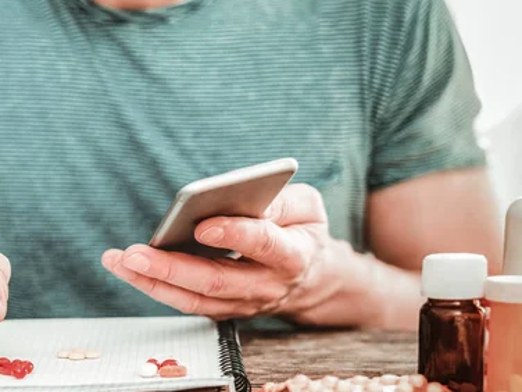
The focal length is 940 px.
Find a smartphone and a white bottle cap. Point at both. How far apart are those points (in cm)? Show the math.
Smartphone: at (221, 202), depth ~ 61.4 cm
White bottle cap: at (515, 289), depth ~ 53.7 cm
Offset across the image ~ 17.3 cm
Depth offset = 61.4 - 53.7 = 7.7 cm
Total distance = sqrt(offset across the image**2 + depth offset**2) = sqrt(17.3**2 + 7.7**2) = 18.9 cm
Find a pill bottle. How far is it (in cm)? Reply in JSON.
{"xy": [454, 324], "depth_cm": 56.2}
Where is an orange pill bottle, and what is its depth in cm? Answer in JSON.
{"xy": [512, 344], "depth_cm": 54.7}
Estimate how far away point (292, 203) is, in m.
0.734
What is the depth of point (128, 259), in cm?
65.8
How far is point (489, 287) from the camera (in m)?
0.547
